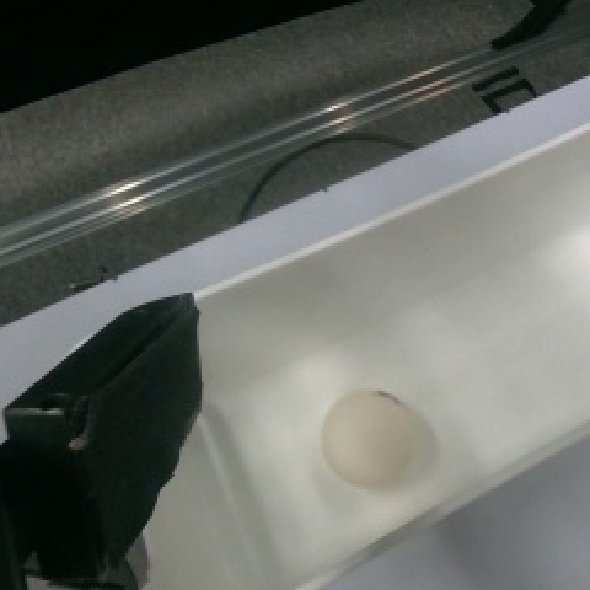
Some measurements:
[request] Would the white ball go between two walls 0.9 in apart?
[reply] No.
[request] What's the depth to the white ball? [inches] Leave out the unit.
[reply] 9.8
